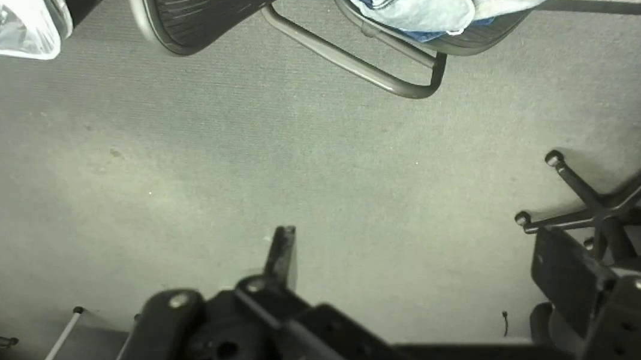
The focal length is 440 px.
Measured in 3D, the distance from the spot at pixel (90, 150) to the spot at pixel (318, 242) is 0.98 m.
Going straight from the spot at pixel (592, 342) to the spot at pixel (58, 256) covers 2.71 m.
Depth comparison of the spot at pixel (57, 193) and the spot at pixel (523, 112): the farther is the spot at pixel (57, 193).
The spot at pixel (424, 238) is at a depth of 1.74 m.
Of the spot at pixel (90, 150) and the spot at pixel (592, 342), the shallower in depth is the spot at pixel (592, 342).
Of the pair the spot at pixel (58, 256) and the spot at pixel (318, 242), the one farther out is the spot at pixel (58, 256).
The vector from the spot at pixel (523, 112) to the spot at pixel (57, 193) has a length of 1.91 m.
